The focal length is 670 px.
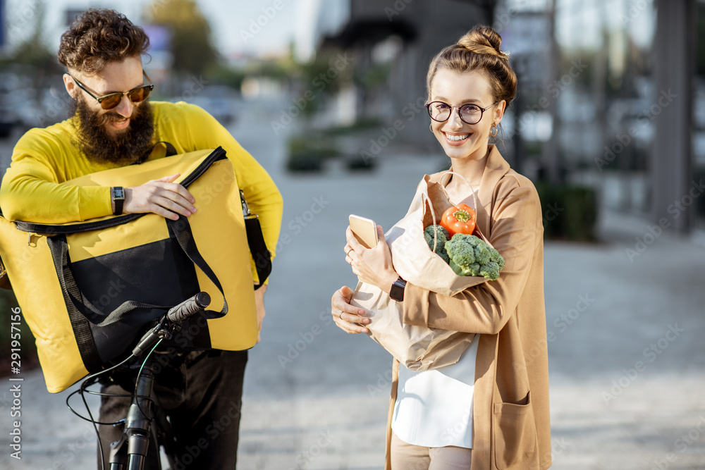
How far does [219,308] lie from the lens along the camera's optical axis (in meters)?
2.15

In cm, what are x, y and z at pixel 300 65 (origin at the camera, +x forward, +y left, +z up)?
(3172, 245, 801)

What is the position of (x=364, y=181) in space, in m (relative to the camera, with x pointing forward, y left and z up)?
(19.31, -0.34, 1.54)

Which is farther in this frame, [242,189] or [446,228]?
[242,189]

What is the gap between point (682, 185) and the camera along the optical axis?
11109mm

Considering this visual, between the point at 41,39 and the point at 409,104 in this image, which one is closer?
the point at 41,39

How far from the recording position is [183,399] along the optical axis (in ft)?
8.11

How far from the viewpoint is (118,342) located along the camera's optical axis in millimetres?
2057

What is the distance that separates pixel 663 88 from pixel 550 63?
306cm

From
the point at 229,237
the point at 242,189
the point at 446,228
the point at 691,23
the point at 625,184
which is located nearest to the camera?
the point at 446,228

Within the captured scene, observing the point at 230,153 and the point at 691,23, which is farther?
the point at 691,23

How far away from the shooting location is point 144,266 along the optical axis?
206 cm

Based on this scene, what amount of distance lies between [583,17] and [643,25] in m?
2.84

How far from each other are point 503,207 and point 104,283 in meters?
1.21

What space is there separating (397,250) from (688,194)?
35.2 feet

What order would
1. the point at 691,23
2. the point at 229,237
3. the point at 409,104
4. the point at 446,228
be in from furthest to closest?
the point at 409,104, the point at 691,23, the point at 229,237, the point at 446,228

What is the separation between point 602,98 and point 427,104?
13255 millimetres

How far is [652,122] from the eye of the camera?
11.7 metres

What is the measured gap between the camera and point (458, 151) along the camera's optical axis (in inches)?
75.5

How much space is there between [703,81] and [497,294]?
10703mm

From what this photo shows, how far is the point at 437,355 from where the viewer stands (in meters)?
1.85

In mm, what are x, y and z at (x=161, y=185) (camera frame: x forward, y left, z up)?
(2066, 590, 152)

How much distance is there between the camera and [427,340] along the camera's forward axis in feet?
5.95
